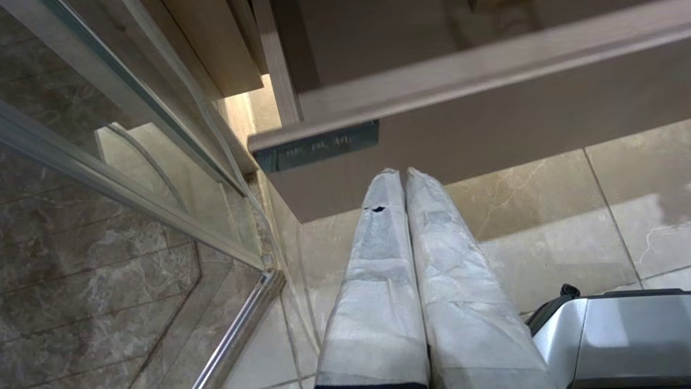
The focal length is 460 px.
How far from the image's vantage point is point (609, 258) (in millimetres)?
752

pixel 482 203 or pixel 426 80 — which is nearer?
pixel 426 80

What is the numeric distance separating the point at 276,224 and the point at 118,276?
254 mm

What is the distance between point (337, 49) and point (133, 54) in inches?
9.56

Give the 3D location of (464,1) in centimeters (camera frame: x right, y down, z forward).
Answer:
(14.6, -23.8, 56.7)

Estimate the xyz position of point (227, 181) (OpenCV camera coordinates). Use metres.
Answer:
(-0.163, -0.018, 0.644)

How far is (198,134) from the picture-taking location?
539mm

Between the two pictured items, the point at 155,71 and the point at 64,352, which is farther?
the point at 64,352

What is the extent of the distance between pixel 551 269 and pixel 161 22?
664 mm

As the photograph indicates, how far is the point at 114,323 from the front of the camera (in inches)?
27.46

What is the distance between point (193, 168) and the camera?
504 millimetres

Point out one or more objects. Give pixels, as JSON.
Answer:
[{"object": "drawer", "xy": [546, 88]}]

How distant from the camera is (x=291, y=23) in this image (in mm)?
568

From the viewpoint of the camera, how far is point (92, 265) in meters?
0.732

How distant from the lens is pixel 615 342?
48.2 centimetres

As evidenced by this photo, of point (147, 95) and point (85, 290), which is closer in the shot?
point (147, 95)

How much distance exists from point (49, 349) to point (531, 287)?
751 mm

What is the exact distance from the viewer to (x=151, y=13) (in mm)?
406
